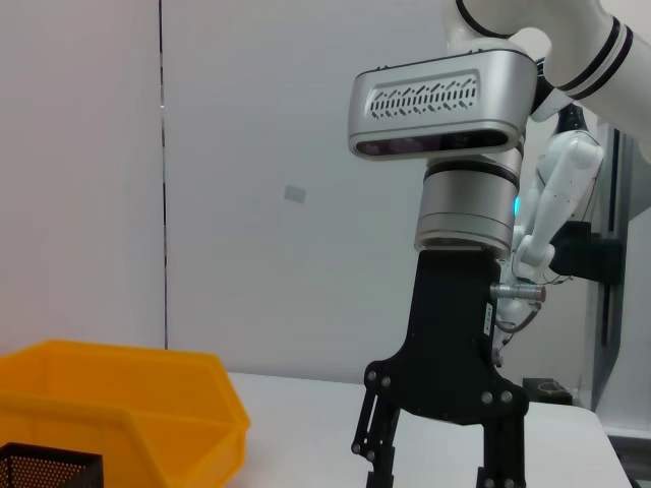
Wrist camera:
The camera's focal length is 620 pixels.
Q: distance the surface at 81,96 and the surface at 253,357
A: Approximately 42.8 cm
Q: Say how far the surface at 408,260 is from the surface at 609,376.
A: Approximately 143.0 cm
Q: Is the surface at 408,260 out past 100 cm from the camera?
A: No
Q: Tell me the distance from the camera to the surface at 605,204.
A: Approximately 197.3 cm
